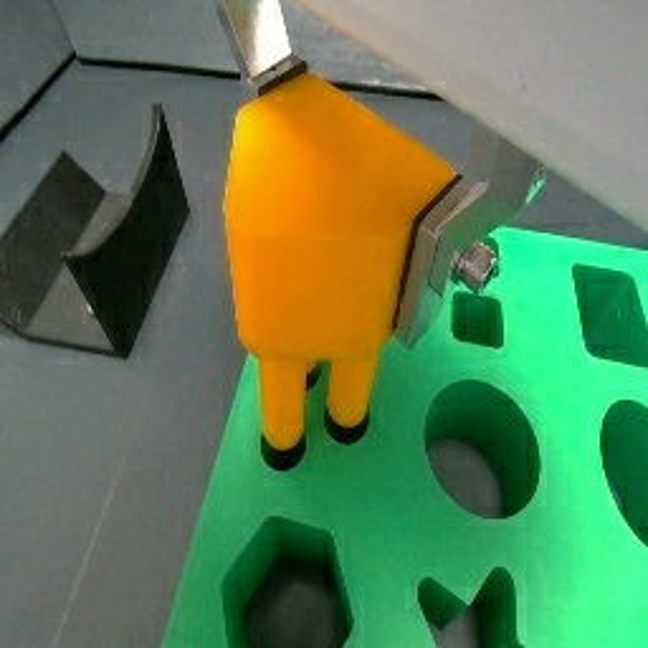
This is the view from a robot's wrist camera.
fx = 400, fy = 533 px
(1) Is the surface at <525, 277> less than 120 mm out from the lens? Yes or no?
Solution: No
(2) Report the depth value at the surface at <26, 484>. Tell me briefly.
Solution: About 233 mm.
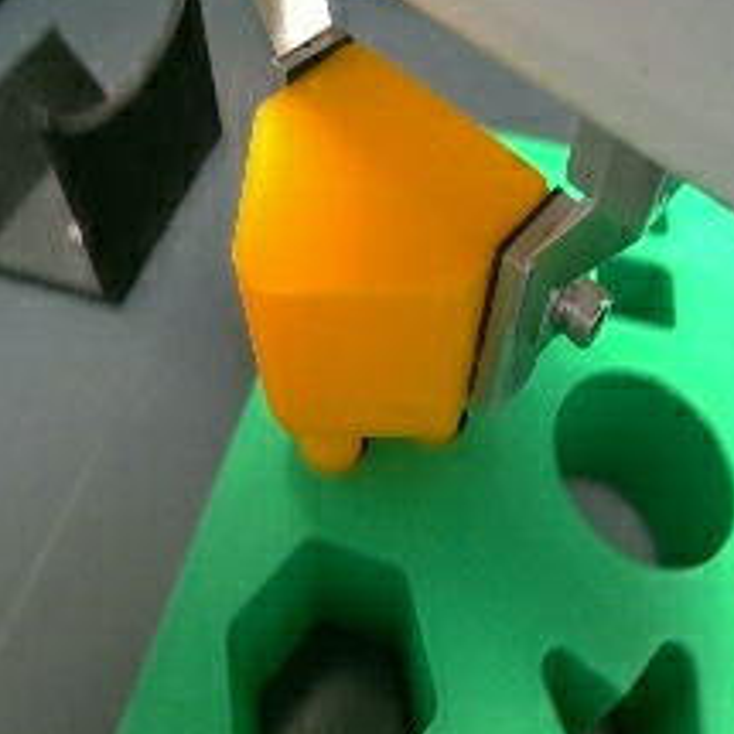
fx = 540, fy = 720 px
(3) Is the surface at <209, 728> less than 90 mm out from the lens? Yes or no?
Solution: No
(4) Report the depth value at the surface at <349, 155>. Tell me briefly.
Solution: About 124 mm.
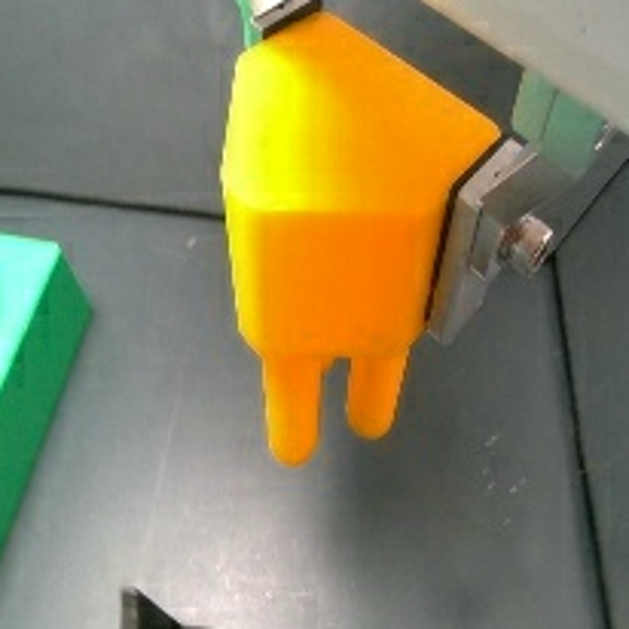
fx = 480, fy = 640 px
(5) Is the surface at <386, 132> less than 200 mm out from the lens? Yes or no?
Solution: Yes
(6) Report the depth value at the surface at <361, 254>. Tell me briefly.
Solution: About 112 mm.
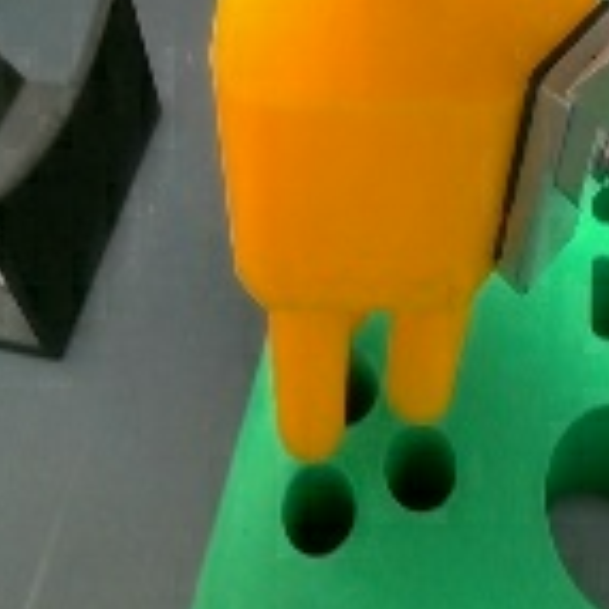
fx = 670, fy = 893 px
(7) Is the surface at <462, 517> less than 110 mm out from the lens? Yes or no?
Solution: No
(8) Report the depth value at the surface at <479, 517>. Tell me briefly.
Solution: About 191 mm.
